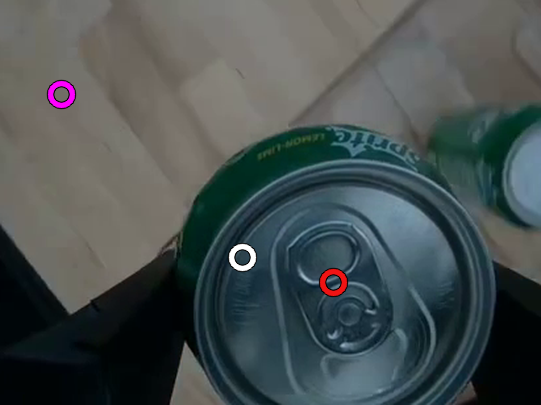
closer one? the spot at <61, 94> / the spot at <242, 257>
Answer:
Looking at the spot at <61, 94> and the spot at <242, 257>, what sits nearer the lens is the spot at <242, 257>.
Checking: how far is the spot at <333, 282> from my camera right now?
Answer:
In camera coordinates, the spot at <333, 282> has a depth of 0.078 meters.
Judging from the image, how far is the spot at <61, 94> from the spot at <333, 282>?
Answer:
A straight line from the spot at <61, 94> to the spot at <333, 282> would be 0.339 meters long.
